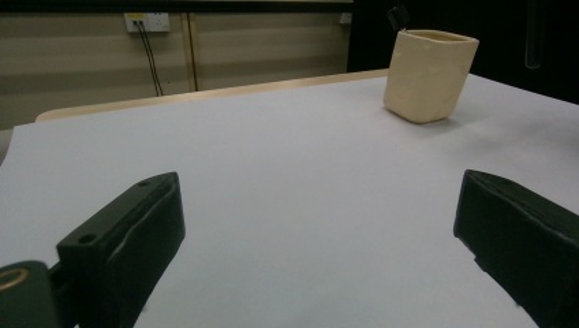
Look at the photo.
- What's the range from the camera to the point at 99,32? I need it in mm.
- Roughly 1179 mm.
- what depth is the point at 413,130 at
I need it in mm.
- Roughly 390 mm from the viewpoint.
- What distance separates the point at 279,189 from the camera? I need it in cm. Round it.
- Approximately 27 cm.
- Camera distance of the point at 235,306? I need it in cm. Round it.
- 18 cm from the camera.
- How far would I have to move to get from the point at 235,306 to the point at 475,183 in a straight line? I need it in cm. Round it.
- Just about 15 cm.
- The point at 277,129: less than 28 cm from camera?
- No.
